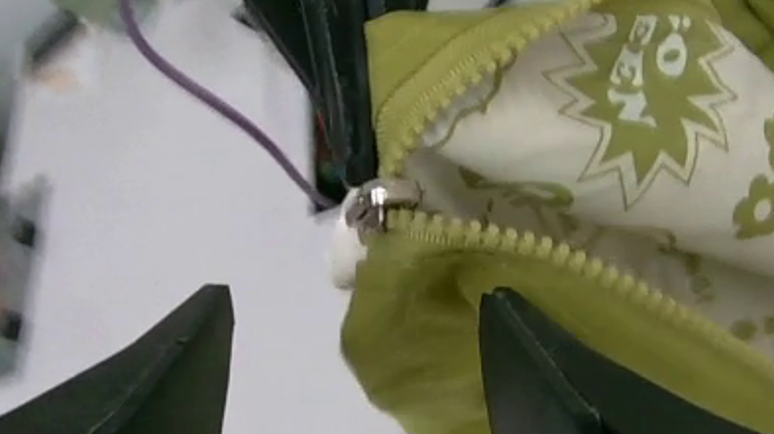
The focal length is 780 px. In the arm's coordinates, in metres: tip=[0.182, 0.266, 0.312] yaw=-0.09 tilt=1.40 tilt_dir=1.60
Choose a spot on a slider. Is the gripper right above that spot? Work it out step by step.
Slider: pixel (386, 203)
Spot straight below the gripper: (454, 350)
Error right in the picture ≈ 0.011 m, ignoring height (the point only appears left of the landing spot because of the viewpoint)
Error up in the picture ≈ 0.016 m
Picture right, in the arm's axes = (cos(yaw), sin(yaw)) = (cos(-0.09), sin(-0.09)) = (0.996, -0.090)
Picture up, in the arm's axes = (-sin(yaw), cos(yaw)) = (0.090, 0.996)
Move = error right × picture right + error up × picture up = 0.011 × (0.996, -0.090) + 0.016 × (0.090, 0.996) = (0.012, 0.015) m
Goal = tip + move = (0.182, 0.266) + (0.012, 0.015) = (0.194, 0.281) m
Distance to move = √(0.012² + 0.015²) = 0.019 m
Lined up (within 0.02 m)? 0.019 < 0.02, so yes
